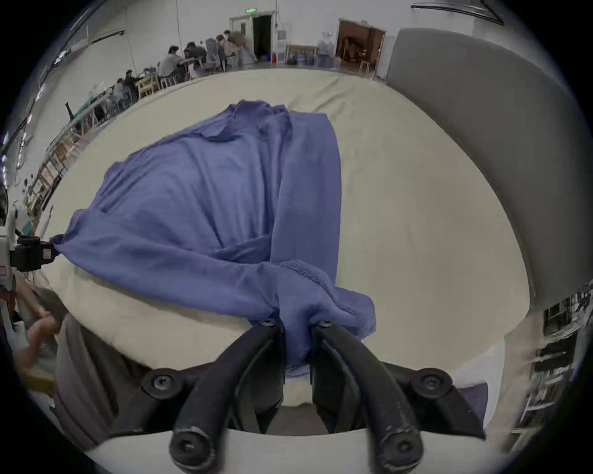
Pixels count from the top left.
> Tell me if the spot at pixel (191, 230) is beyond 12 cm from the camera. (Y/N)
Y.
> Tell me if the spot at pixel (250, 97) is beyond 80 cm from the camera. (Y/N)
N.
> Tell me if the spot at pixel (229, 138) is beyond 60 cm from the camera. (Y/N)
N.
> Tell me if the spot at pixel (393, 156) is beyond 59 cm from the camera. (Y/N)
N.
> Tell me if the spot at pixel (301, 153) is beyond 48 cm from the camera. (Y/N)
N.
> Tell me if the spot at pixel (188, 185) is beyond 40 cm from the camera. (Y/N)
N.
